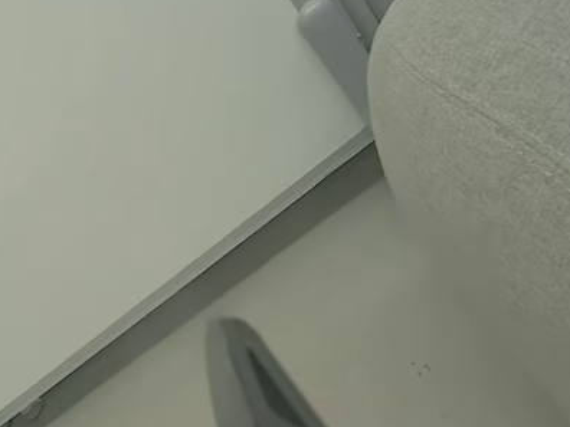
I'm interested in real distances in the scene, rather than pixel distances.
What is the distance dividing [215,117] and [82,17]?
177mm

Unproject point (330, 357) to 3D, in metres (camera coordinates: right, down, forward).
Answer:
(0.043, 0.144, 0.750)

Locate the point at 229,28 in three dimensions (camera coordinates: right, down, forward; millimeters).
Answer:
(-56, -184, 741)

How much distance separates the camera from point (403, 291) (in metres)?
0.764

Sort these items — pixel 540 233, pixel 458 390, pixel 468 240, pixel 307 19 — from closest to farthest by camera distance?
pixel 540 233, pixel 468 240, pixel 458 390, pixel 307 19

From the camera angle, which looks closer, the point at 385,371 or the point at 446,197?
the point at 446,197

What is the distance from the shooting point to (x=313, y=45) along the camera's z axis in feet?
2.528

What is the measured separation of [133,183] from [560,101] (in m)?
0.520

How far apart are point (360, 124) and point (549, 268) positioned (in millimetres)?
529

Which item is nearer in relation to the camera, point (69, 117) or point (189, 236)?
point (69, 117)

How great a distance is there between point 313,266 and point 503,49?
0.506 metres

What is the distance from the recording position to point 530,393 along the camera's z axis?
62.8 cm

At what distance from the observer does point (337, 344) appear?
29.82 inches

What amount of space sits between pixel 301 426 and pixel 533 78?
28.3cm

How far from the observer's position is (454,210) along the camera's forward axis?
0.395m

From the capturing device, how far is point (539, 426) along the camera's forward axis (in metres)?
0.606

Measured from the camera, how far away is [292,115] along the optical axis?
80.9cm

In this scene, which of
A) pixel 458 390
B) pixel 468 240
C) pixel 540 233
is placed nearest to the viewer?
pixel 540 233

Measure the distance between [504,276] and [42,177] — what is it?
0.511m

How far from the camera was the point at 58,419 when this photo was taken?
0.914 metres

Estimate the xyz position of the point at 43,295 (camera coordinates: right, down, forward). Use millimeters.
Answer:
(-275, 95, 800)

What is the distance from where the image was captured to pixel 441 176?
1.317ft

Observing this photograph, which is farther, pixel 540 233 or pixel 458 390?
pixel 458 390
